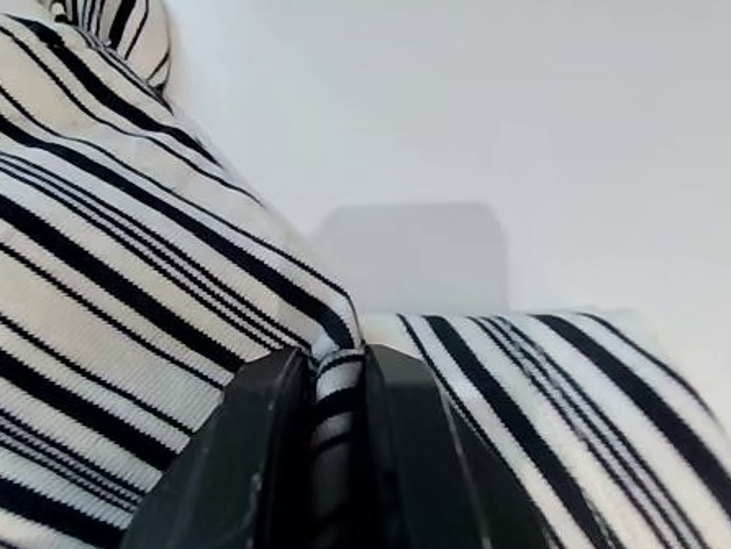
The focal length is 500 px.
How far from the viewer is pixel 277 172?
13.1cm

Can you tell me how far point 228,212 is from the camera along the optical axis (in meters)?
0.12

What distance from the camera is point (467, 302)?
0.11 metres

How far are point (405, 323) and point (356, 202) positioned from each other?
0.115 ft

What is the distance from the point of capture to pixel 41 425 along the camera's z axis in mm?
88

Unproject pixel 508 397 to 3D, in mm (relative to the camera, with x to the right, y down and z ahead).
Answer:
(28, 24, 97)

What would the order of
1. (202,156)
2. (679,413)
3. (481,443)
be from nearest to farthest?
(481,443) < (679,413) < (202,156)

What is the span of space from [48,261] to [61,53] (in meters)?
0.08

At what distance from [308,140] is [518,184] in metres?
0.06

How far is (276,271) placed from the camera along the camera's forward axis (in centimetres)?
11.2

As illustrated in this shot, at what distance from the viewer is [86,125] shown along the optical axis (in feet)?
0.45

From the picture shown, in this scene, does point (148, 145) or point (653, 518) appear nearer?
point (653, 518)

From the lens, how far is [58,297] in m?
0.10

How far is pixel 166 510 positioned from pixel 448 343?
66mm

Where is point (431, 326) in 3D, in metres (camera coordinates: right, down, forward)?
(0.015, 0.012, 0.110)

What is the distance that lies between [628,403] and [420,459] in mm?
53

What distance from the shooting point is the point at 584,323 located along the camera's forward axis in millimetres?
106

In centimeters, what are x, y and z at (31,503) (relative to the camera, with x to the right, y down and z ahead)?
(-5.9, 4.1, 8.2)

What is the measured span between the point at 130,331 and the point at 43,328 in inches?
0.62

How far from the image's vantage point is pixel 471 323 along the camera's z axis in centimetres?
11.0

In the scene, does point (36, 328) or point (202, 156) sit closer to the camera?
point (36, 328)

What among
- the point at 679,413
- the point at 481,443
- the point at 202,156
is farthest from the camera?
the point at 202,156

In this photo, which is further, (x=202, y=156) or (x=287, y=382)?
(x=202, y=156)
